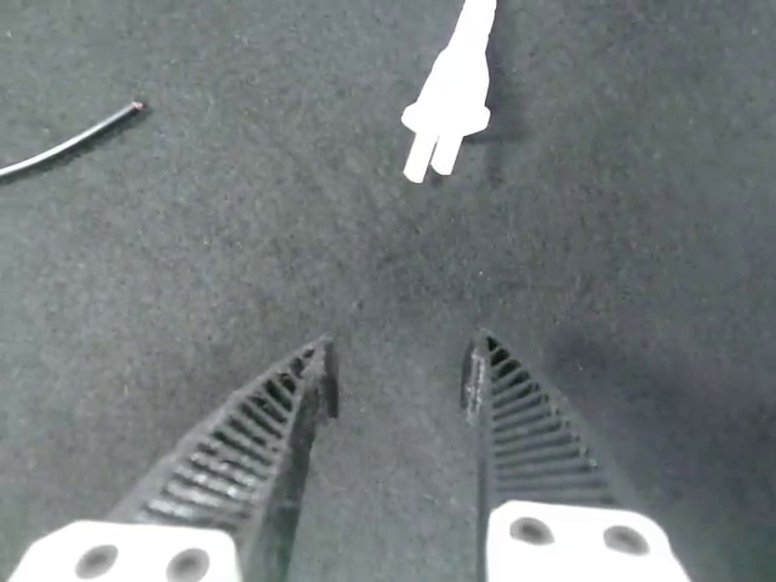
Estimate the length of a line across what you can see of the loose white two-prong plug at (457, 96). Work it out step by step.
True size ≈ 4.2 cm
Opposite edges: (411, 181), (488, 40)
Apparent size = √((488 − 411)² + (181 − 40)²) = 161 px
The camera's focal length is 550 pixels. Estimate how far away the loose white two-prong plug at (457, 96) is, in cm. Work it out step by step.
Distance = focal length × true size ÷ apparent size = 550 × 4.2 ÷ 161 = 14.3 cm
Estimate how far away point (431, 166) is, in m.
0.152
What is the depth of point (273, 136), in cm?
16.1
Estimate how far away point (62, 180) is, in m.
0.172
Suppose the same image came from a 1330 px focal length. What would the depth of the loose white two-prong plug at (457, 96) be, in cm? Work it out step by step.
Distance = focal length × true size ÷ apparent size = 1330 × 4.2 ÷ 161 = 34.7 cm
